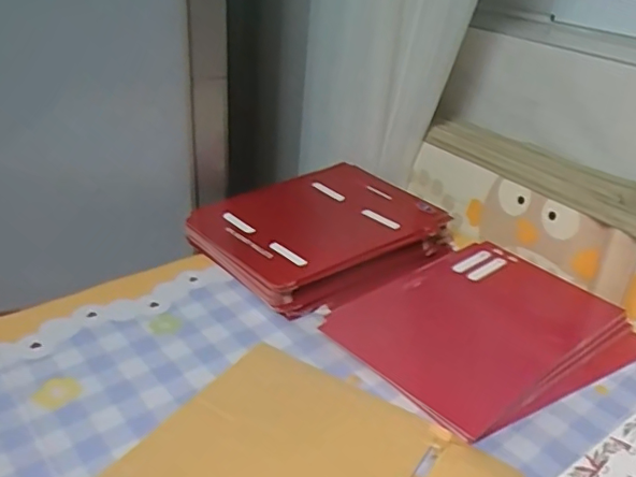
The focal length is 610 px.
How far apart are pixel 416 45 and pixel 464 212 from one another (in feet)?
0.709

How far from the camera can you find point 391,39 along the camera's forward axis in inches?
29.59

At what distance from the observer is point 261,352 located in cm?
55.5

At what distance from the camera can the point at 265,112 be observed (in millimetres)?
1061

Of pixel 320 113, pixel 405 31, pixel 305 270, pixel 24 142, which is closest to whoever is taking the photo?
pixel 24 142

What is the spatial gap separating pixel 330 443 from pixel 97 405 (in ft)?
0.623

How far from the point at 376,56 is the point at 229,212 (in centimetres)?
28.3

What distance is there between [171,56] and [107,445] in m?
0.409

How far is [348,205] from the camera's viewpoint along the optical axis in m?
0.759

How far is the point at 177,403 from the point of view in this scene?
50.0 centimetres

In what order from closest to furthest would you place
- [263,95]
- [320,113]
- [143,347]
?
[143,347] < [320,113] < [263,95]

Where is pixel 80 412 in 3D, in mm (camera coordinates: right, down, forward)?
(-189, 138, 484)

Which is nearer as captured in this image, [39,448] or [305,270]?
[39,448]

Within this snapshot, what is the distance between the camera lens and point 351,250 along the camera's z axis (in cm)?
64.8

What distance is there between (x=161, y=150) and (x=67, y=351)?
0.963ft

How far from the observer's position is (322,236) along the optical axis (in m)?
0.687

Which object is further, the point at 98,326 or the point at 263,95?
the point at 263,95

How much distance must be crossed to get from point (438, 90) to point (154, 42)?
349mm

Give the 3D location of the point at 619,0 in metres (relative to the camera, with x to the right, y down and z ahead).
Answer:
(0.401, -0.317, 0.808)

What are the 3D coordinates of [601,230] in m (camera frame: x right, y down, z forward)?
(0.297, -0.008, 0.637)

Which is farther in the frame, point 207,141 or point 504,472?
point 207,141

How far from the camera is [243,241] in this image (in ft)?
2.192

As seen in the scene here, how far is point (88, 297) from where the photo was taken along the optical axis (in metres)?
0.614
